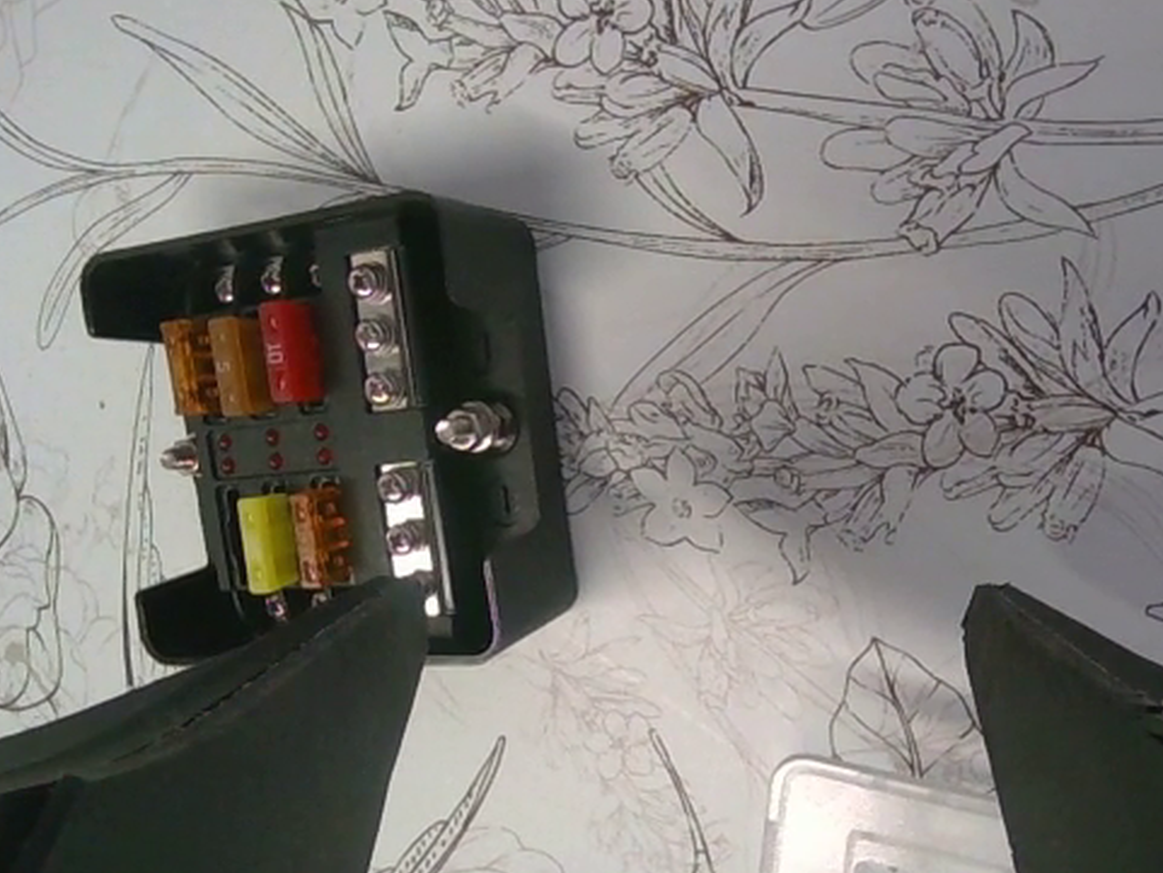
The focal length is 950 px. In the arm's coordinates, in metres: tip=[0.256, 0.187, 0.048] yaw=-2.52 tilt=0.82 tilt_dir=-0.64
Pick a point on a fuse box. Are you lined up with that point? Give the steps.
Fuse box: pixel (327, 424)
Where the gripper would land if it went straight down: (747, 557)
Offset right in the image ≈ -0.078 m
Offset up in the image ≈ 0.026 m
Image right, in the arm's axes = (cos(yaw), sin(yaw)) = (cos(-2.52), sin(-2.52)) = (-0.813, -0.582)
Image up, in the arm's axes = (-sin(yaw), cos(yaw)) = (0.582, -0.813)
Move = offset right × image right + offset up × image up = -0.078 × (-0.813, -0.582) + 0.026 × (0.582, -0.813) = (0.079, 0.024) m
Goal = tip + move = (0.256, 0.187) + (0.079, 0.024) = (0.335, 0.211) m
Distance to move = √(0.079² + 0.024²) = 0.083 m
Lined up (within 0.02 m)? 0.083 ≥ 0.02, so no
